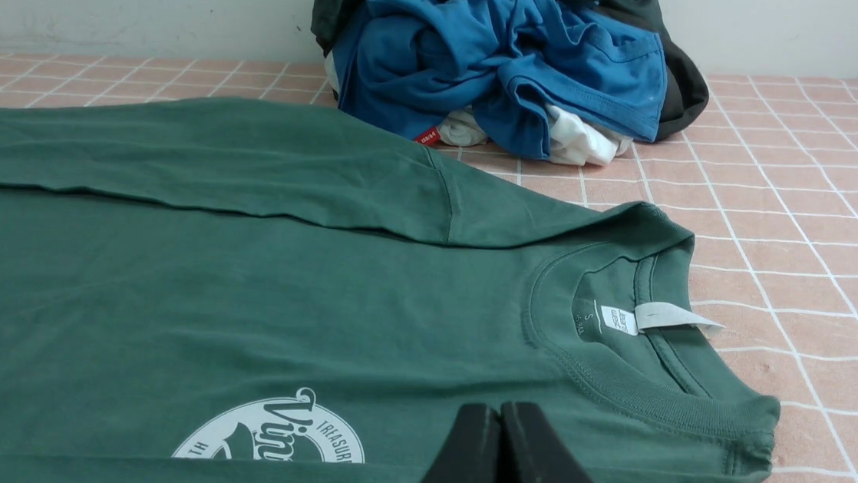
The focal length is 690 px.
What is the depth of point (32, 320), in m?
0.357
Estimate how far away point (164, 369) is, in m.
0.333
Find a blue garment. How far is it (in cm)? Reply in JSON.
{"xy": [495, 51], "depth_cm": 52.9}
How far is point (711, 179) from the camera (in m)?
0.528
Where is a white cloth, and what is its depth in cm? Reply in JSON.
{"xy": [587, 143], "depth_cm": 52.4}
